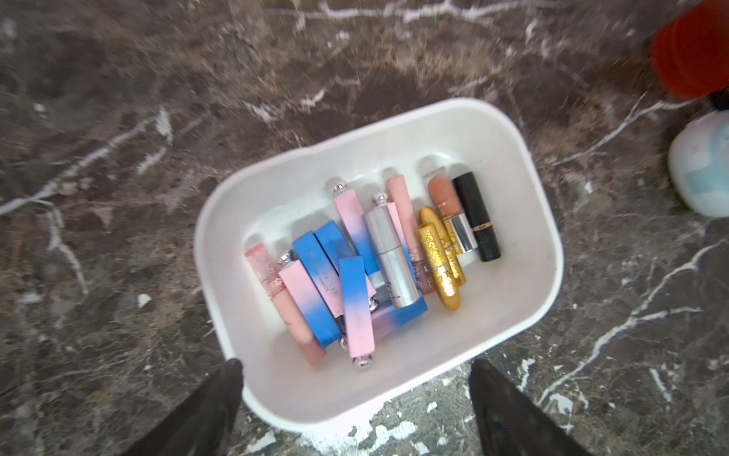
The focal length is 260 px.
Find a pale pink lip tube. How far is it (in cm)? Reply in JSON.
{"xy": [267, 268], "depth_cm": 21.3}
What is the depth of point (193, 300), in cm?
21.8
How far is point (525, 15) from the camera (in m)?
0.279
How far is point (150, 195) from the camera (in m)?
0.219
